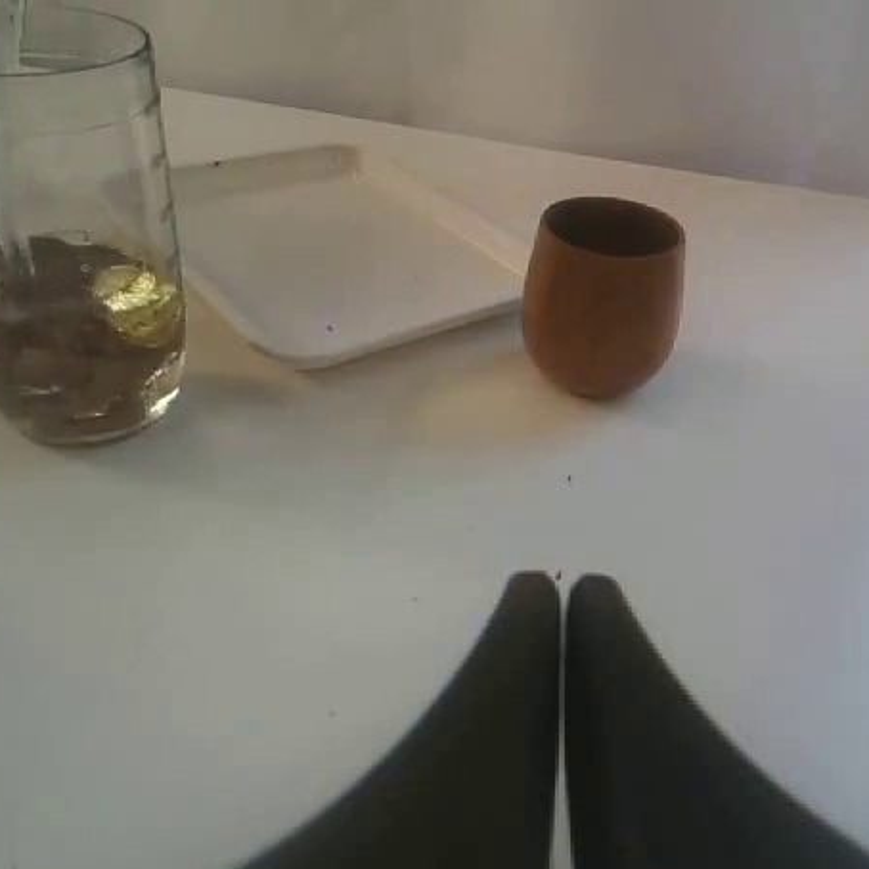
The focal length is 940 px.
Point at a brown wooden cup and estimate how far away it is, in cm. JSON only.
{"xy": [603, 282], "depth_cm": 39.8}
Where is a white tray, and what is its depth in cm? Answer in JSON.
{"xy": [332, 259], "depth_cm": 53.2}
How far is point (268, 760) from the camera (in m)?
0.275
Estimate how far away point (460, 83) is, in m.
0.715
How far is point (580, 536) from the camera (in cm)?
36.6
